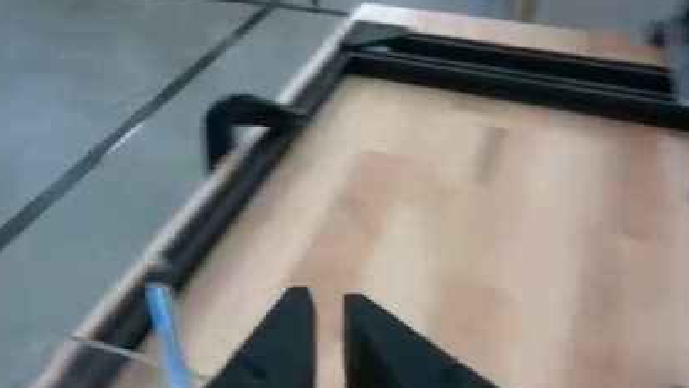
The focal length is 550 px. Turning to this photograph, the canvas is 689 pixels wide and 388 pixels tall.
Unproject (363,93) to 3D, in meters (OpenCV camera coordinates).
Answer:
(0.015, -0.091, 0.507)

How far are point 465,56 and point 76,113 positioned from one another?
192.1 cm

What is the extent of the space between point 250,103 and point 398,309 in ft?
0.65

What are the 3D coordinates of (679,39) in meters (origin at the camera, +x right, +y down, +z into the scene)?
(0.309, -0.142, 0.546)

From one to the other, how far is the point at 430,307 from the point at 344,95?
24.7cm

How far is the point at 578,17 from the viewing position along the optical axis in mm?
2822

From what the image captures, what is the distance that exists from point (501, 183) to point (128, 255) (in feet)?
4.30

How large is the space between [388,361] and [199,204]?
0.30m

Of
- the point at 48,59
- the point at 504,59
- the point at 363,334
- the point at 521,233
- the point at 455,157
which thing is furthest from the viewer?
the point at 48,59

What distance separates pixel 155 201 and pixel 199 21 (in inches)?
55.42

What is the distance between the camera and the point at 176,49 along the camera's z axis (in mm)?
2494

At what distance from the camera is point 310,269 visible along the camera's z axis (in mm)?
336

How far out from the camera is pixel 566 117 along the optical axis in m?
0.48

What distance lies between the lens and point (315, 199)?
388 mm

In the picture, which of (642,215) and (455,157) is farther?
(455,157)

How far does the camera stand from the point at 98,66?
2.37 metres

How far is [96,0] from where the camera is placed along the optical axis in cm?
296.4

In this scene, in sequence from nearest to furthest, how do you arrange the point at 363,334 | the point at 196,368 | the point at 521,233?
the point at 363,334 → the point at 196,368 → the point at 521,233

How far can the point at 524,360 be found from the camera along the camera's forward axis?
29.2 cm

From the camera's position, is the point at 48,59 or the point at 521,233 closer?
the point at 521,233

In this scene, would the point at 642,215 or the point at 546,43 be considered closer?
the point at 642,215

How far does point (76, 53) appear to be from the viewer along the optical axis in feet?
8.11

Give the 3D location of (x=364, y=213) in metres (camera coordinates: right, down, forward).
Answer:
(0.013, 0.014, 0.380)
